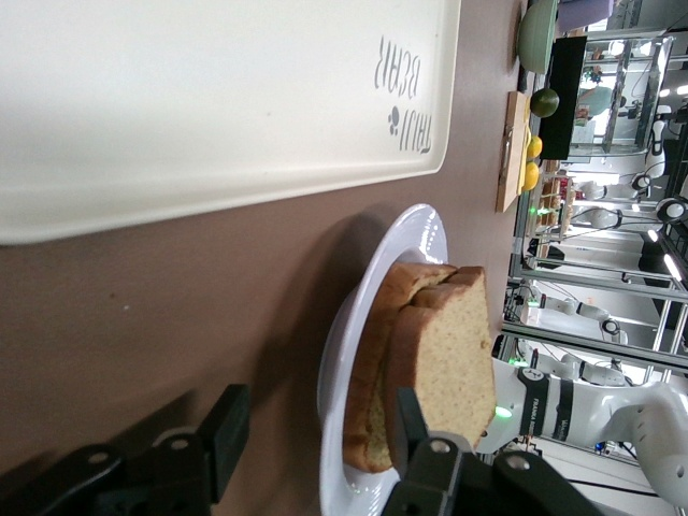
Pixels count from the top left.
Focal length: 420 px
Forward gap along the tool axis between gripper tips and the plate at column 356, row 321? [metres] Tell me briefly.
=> 0.033 metres more.
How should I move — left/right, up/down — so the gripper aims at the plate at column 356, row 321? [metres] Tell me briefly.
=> Move 0.014 metres right and 0.032 metres up.
